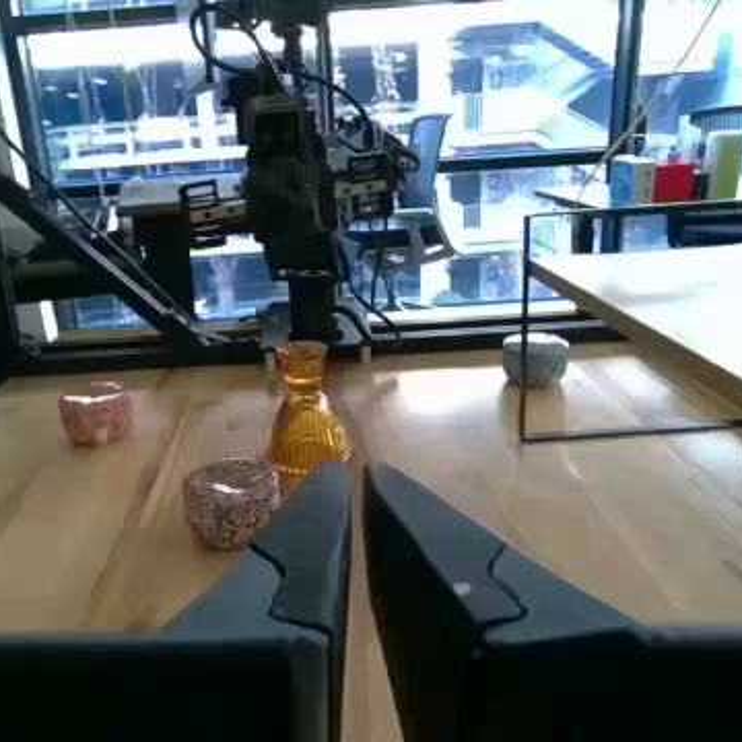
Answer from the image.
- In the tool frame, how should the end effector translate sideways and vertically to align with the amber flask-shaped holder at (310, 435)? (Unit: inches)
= left 0.2; down 6.7
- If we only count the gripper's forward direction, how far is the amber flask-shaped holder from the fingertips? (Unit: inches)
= 14.5
